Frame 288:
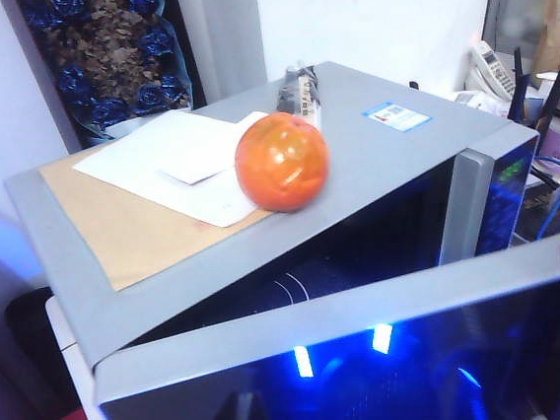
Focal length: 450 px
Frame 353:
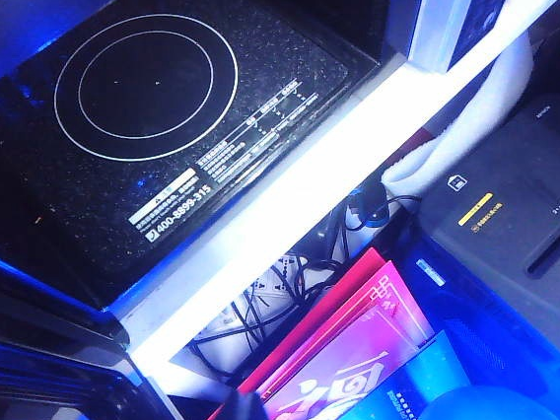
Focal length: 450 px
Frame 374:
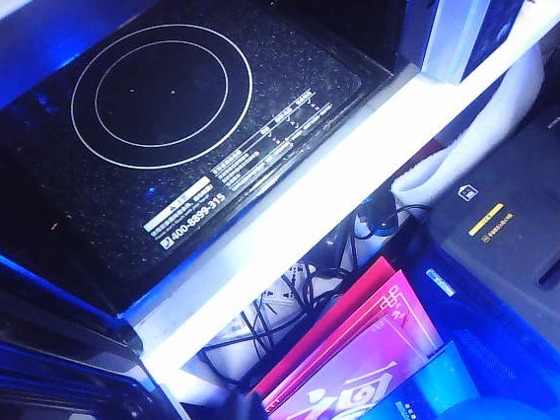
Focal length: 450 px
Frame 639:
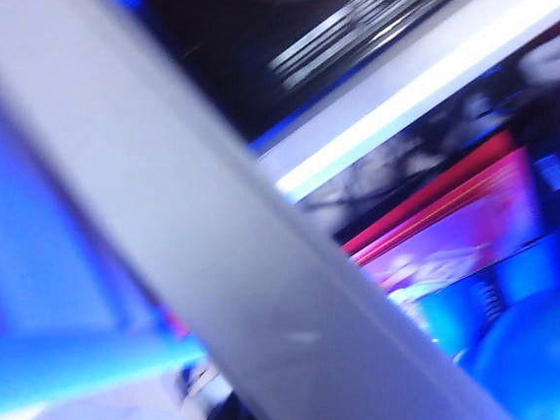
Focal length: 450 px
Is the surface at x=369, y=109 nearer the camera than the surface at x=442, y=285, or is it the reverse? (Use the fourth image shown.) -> the surface at x=369, y=109
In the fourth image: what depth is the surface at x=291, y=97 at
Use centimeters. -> ~33.4 centimetres
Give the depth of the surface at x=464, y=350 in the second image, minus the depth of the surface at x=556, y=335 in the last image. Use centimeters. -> 24.5 centimetres
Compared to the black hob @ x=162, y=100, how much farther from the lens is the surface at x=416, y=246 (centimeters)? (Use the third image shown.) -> ~28.9 centimetres
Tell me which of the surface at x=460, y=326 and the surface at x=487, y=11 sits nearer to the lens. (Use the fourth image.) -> the surface at x=487, y=11
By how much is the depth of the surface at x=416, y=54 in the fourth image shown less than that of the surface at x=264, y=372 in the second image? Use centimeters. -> 18.4 centimetres
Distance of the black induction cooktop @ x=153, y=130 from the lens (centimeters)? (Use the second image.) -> ~37.3 centimetres
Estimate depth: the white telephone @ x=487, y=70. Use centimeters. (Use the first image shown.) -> ~101.6 centimetres
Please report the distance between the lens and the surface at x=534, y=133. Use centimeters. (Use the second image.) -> ~66.7 centimetres
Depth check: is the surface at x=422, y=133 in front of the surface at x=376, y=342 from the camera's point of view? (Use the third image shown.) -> yes
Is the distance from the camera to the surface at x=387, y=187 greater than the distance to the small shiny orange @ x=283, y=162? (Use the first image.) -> yes
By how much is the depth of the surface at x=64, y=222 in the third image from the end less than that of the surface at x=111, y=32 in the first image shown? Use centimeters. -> 31.9 centimetres
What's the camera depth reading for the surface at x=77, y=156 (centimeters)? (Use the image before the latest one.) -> ~37.6 centimetres
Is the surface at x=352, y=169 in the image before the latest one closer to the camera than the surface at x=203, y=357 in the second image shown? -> yes
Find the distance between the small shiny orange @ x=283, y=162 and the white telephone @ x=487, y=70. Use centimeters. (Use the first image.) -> ~87.3 centimetres
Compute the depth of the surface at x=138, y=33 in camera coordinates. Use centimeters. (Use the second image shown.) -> ~42.2 centimetres
